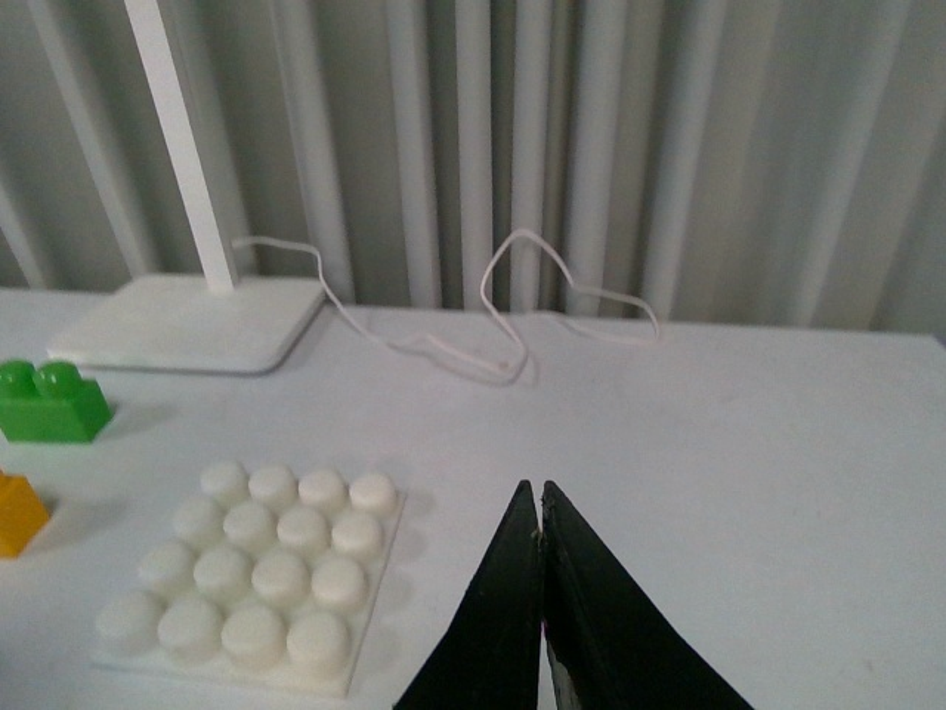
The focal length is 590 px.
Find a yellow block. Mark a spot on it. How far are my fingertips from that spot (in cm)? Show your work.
Where the fingertips would meet: at (519, 494), depth ≈ 10.0 cm
Yellow block: at (24, 514), depth ≈ 34.4 cm
Ahead = object depth − fingertip depth = 34.4 − 10.0 = 24.4 cm
Right of the fingertips ≈ -27.3 cm
Down from the fingertips ≈ 6.7 cm
Distance = √(ahead² + right² + down²) = √(24.4² + (-27.3)² + 6.7²) = 37.2 cm
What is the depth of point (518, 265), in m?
0.572
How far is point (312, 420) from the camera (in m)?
0.446
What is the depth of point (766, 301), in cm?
59.3
